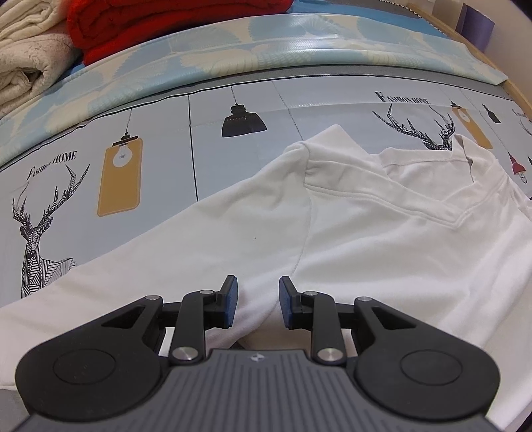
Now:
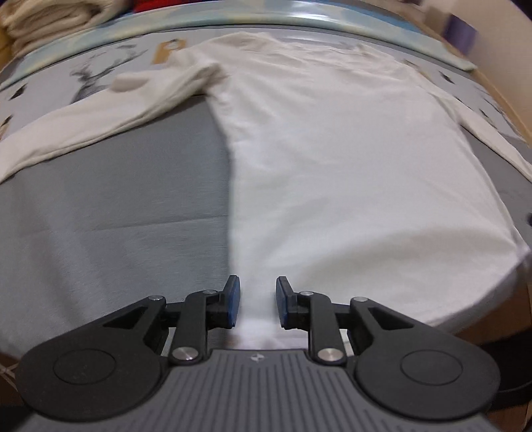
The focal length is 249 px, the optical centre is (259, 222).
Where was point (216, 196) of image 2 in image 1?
out of view
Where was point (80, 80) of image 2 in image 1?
[22, 231]
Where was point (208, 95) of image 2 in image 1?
hidden
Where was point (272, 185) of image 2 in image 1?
out of view
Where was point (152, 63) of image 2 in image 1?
[97, 214]
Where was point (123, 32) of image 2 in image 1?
[65, 114]
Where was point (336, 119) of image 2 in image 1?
hidden
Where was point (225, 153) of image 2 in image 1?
out of view
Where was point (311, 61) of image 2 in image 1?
[352, 182]
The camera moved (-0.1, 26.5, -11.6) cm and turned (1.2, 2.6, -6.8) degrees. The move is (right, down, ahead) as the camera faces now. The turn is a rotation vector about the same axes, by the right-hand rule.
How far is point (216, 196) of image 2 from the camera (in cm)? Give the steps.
Same point in image 1: out of view, so can't triangulate
Depth by eye ≈ 23.9 cm
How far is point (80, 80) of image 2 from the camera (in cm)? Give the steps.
Same point in image 1: (22, 231)
Lens distortion: too large to triangulate
Depth by eye ≈ 33.7 cm
